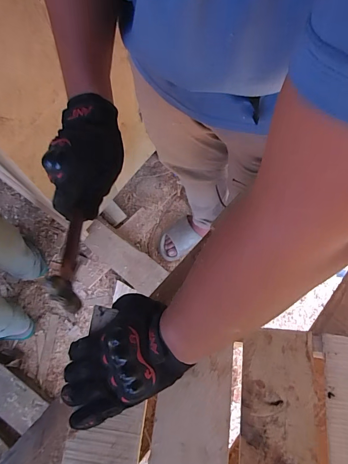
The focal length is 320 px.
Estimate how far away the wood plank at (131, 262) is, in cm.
118.7
